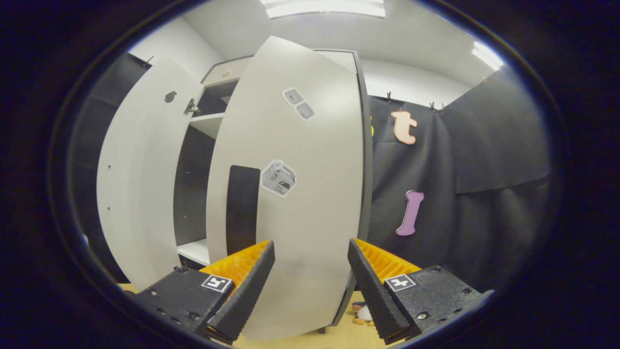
Check which of the spot at pixel x=219, y=266 and the spot at pixel x=342, y=67 is farther from the camera. Tell me briefly.
The spot at pixel x=342, y=67, I'd say.
Check which of the spot at pixel x=343, y=160 and the spot at pixel x=190, y=146 is farther from the camera. Tell me briefly.
The spot at pixel x=190, y=146, I'd say.
Check which of the spot at pixel x=382, y=237 and the spot at pixel x=316, y=180 is farther from the camera. Tell me briefly.
The spot at pixel x=382, y=237, I'd say.
how far away is the spot at pixel x=342, y=67 from the spot at pixel x=316, y=180
Tell me briefly.
Looks like 360 mm.
How far is the spot at pixel x=359, y=226 from where the picture was taken? Answer in a sentence.
It's about 279 mm away.
